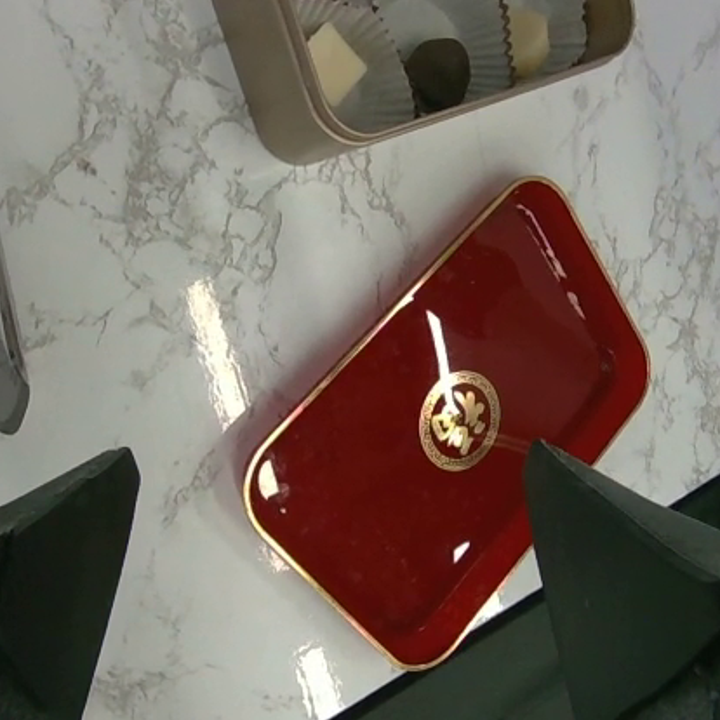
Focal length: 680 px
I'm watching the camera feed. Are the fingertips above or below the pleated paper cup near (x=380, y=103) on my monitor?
below
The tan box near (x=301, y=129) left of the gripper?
yep
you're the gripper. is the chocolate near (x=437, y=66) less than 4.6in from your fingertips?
nope
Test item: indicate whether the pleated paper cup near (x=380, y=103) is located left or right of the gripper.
right
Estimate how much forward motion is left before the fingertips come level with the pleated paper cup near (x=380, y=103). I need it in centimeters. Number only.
21.1
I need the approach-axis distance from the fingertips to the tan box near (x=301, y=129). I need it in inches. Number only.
6.7
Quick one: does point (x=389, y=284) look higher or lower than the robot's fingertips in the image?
higher
